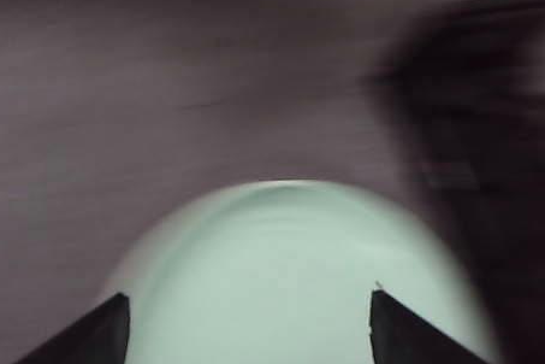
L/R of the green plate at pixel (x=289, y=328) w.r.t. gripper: Right.
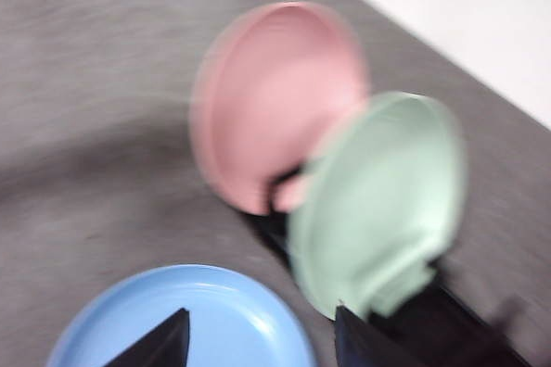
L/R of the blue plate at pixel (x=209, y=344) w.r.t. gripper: Left.
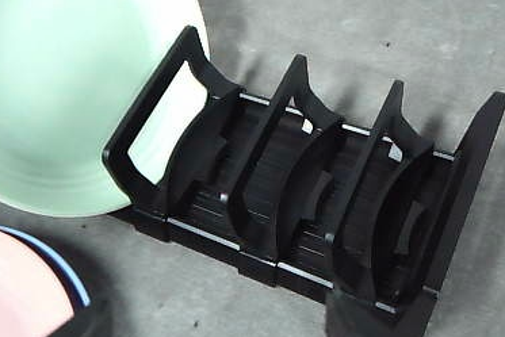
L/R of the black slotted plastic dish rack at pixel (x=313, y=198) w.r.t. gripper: Right.
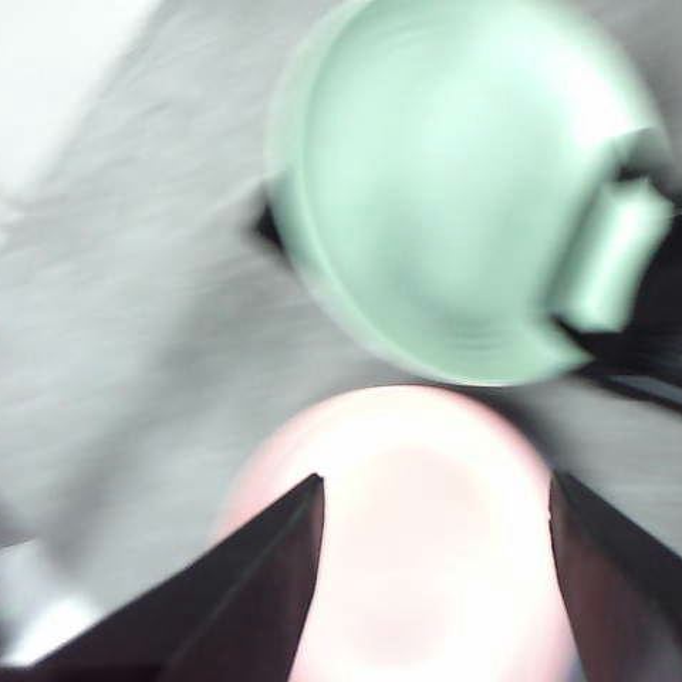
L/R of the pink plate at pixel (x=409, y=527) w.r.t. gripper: Left.
